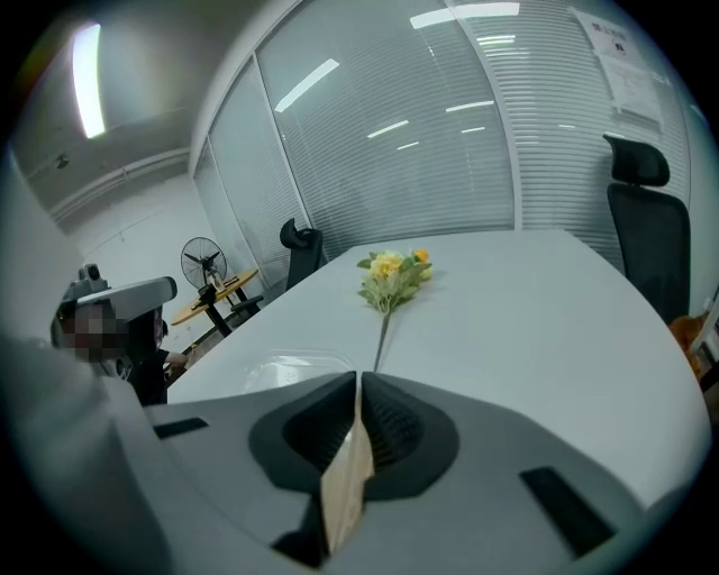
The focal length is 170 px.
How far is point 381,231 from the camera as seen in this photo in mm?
843

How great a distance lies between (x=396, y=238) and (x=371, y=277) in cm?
54.9

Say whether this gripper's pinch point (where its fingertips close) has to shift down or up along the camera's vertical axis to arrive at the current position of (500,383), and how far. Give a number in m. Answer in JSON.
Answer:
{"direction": "down", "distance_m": 0.055}

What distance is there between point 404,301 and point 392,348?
123mm

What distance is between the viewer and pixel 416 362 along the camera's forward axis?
0.214 meters

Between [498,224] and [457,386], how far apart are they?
695 mm

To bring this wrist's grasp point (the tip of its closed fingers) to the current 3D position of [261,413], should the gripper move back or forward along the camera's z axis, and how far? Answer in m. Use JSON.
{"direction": "back", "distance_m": 0.054}

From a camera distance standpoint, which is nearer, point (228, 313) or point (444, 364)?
point (444, 364)

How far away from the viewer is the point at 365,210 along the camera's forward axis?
2.686 ft

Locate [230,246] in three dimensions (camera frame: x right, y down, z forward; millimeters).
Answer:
(-1738, -558, 1887)

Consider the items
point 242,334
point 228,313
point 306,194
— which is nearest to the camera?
point 242,334

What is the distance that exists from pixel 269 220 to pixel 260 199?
0.189m

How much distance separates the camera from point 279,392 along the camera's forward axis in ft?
0.236

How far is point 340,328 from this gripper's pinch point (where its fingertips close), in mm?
225

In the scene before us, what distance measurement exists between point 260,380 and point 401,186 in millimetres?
824

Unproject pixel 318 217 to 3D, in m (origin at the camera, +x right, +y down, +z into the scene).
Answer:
(-0.269, -0.440, 0.983)

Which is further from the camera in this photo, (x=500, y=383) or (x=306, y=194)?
(x=306, y=194)

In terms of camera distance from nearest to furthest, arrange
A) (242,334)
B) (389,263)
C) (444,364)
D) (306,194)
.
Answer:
1. (444,364)
2. (389,263)
3. (242,334)
4. (306,194)

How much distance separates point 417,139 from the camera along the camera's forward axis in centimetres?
53.1

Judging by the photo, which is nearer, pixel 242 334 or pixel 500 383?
pixel 500 383

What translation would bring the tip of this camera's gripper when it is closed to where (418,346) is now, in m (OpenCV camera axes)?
(0.090, 0.032, 0.129)

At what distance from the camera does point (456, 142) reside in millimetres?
469

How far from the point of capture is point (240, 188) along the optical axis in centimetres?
118.6

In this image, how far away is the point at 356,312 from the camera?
0.358 m

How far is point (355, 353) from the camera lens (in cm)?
26.0

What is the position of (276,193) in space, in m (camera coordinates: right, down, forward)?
(-0.598, -0.667, 1.028)

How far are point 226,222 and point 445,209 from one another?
2.262 meters
